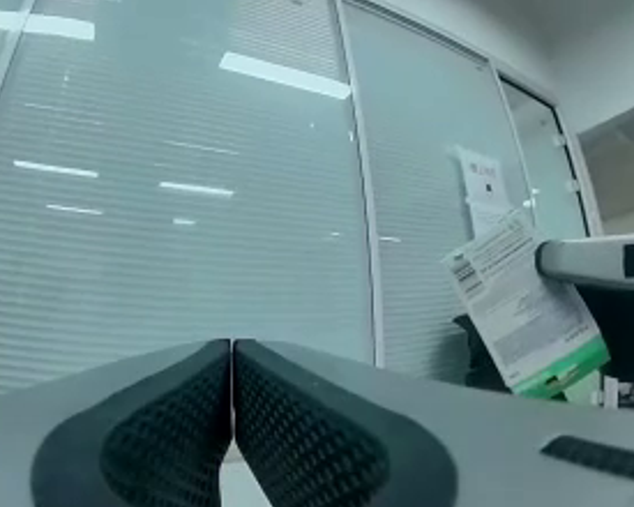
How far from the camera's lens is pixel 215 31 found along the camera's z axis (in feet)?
3.213

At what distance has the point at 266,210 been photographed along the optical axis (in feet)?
3.265

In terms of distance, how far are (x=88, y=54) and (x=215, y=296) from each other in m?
0.796

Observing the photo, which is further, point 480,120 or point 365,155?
point 480,120

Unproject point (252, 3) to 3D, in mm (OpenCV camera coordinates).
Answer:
(-207, -939, 1080)

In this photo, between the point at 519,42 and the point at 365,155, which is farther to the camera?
the point at 519,42

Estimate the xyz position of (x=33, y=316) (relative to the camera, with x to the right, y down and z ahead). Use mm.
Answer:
(-631, 181, 643)

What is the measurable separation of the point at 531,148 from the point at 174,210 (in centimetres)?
218.1

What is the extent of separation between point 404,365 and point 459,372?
30.5cm

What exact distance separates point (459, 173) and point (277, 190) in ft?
3.033

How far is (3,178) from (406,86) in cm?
155.4

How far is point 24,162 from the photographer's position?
64.4cm

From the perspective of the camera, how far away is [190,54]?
921 millimetres

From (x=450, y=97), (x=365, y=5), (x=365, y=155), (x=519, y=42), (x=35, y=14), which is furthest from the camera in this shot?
(x=519, y=42)

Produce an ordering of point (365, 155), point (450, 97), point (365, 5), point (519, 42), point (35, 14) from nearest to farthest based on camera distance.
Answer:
1. point (35, 14)
2. point (365, 155)
3. point (365, 5)
4. point (450, 97)
5. point (519, 42)

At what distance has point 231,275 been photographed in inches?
36.12

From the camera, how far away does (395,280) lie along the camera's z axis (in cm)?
122.2

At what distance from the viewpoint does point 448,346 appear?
1327 millimetres

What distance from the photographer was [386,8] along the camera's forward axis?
58.27 inches

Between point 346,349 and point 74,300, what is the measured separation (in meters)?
0.765

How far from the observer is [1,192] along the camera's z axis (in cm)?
61.1

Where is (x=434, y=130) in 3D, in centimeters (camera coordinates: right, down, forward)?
(53.8, -52.3, 149.1)
